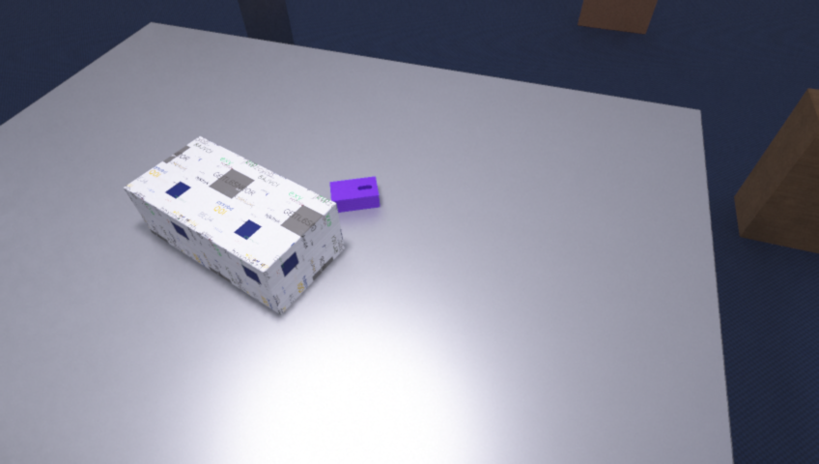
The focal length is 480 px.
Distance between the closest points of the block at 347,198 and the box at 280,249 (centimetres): 4
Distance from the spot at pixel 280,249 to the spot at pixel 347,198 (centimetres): 16
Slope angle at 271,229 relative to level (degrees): 0
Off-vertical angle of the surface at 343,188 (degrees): 90
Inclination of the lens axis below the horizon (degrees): 49
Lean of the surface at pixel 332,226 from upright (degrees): 0
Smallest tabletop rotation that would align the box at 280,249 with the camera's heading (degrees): 55
